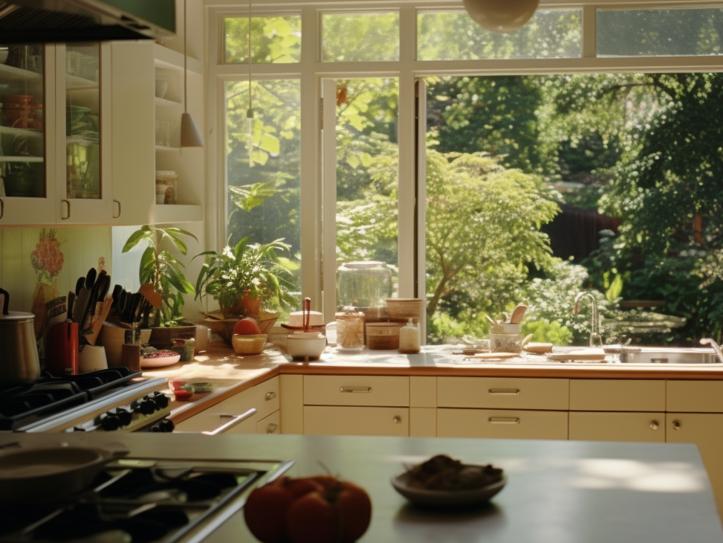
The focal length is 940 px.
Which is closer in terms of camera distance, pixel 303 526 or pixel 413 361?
pixel 303 526

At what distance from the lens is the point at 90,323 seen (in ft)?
11.3

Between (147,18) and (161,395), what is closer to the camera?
(147,18)

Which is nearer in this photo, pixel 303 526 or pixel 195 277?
pixel 303 526

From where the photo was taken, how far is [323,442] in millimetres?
2042

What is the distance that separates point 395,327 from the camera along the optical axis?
4462 millimetres

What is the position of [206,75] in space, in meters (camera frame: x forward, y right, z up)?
(4.76, -0.77, 0.98)

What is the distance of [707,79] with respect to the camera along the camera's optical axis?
8.93 meters

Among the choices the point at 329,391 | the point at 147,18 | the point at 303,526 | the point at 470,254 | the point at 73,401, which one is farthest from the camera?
the point at 470,254

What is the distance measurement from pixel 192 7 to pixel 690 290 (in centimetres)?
630

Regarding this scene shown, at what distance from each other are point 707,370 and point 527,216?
5692 mm

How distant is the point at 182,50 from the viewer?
179 inches

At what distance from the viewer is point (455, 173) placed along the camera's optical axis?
939cm

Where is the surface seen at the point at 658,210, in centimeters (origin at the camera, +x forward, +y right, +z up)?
(918, 296, 60)

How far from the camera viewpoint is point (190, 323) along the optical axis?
4.66 m

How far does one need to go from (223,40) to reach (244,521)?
3.77 metres

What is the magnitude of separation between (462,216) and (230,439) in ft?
24.5

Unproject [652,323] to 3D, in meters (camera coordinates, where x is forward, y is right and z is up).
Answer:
(9.21, 2.90, -0.52)

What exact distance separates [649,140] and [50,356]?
725 centimetres

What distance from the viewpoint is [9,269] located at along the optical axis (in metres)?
3.46

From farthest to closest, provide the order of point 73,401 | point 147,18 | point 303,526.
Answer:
point 73,401, point 147,18, point 303,526

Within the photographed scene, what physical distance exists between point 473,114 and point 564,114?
94 cm

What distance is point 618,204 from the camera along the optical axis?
941 cm
